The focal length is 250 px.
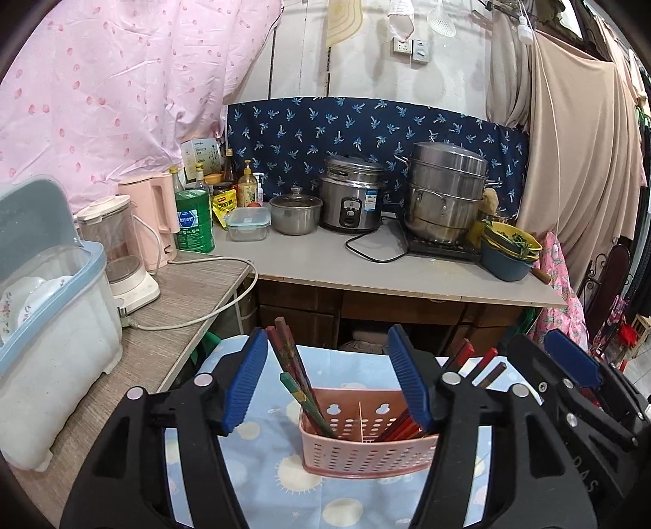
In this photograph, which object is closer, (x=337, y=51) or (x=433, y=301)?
(x=433, y=301)

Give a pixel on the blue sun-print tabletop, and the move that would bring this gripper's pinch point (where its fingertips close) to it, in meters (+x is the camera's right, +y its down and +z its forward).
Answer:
[269, 472], offset (-0.078, 0.250, 0.116)

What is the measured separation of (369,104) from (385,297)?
78.5 cm

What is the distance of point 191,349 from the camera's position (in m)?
0.37

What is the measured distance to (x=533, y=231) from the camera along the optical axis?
87.8 centimetres

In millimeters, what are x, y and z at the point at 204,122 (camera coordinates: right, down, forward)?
(-521, -603, 849)

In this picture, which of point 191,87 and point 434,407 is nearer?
point 434,407

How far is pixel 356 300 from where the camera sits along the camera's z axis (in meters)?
0.75

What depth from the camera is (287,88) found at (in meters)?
0.98

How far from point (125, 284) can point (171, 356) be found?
0.721 feet

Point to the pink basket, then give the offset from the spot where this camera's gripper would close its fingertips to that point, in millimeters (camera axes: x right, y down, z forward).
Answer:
(366, 452), offset (40, 153, 66)

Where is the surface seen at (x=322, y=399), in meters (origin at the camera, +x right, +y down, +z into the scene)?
(-0.004, 0.149, 0.247)

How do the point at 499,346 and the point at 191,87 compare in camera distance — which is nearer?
the point at 191,87

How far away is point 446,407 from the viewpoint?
67 mm

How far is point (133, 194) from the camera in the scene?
0.44 m

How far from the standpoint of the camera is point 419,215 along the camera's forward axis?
0.78 m

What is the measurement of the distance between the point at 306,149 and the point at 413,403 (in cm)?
111.5

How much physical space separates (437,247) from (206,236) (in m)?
0.73

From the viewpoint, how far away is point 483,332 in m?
0.79
